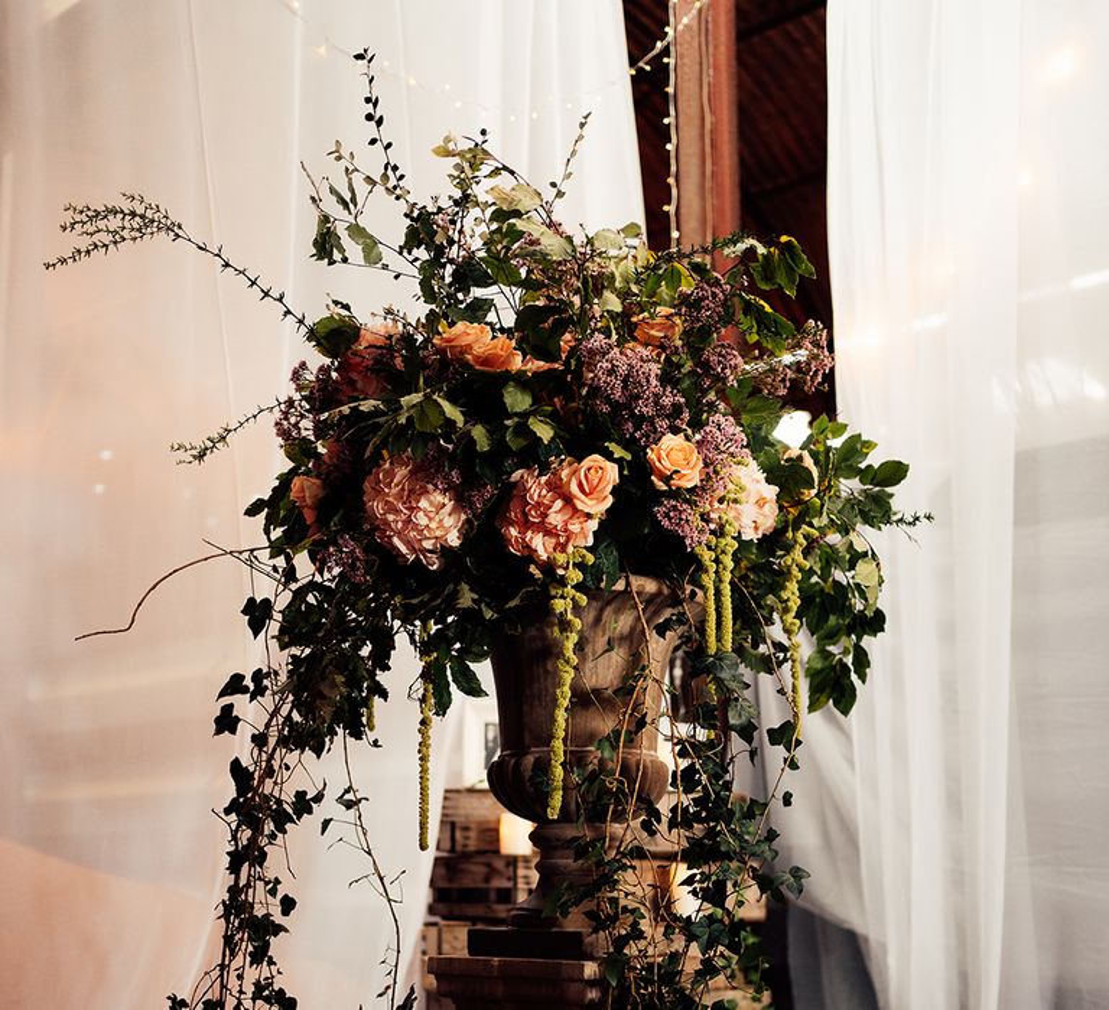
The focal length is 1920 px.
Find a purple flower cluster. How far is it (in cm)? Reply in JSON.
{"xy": [630, 390], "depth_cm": 261.1}
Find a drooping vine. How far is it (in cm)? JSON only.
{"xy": [565, 662], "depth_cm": 254.6}
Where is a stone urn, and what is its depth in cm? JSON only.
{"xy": [586, 723], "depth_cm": 268.6}
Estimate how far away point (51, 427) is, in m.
3.66
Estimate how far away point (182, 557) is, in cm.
360.0
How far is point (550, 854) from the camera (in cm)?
270.0
